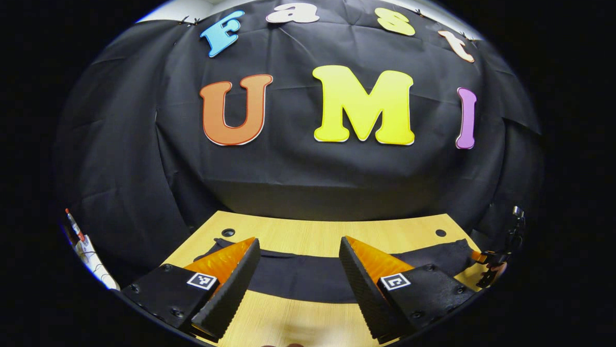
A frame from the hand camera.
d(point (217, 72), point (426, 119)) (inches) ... 31.9
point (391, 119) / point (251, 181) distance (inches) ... 21.1
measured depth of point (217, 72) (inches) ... 18.2
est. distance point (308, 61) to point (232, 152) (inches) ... 17.5
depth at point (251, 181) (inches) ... 22.6
